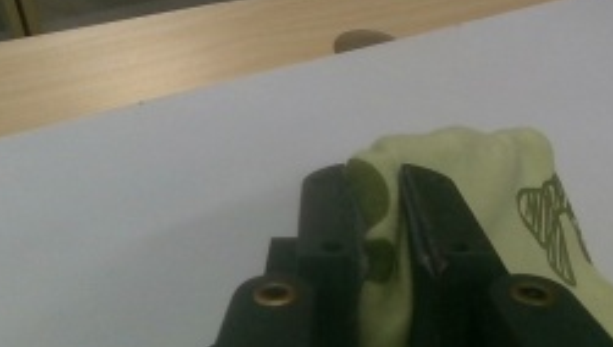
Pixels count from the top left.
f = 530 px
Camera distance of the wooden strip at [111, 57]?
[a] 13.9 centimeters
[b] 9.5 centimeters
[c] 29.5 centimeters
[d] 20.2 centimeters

c

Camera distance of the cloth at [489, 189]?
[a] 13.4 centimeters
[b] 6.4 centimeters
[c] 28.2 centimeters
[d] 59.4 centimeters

a

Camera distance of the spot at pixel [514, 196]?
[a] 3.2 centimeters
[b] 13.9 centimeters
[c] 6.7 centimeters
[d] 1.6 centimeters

b

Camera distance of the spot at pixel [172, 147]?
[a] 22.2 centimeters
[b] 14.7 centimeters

a

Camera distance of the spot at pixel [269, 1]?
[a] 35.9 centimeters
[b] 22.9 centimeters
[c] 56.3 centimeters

a

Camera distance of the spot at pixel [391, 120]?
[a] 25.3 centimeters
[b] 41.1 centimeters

a

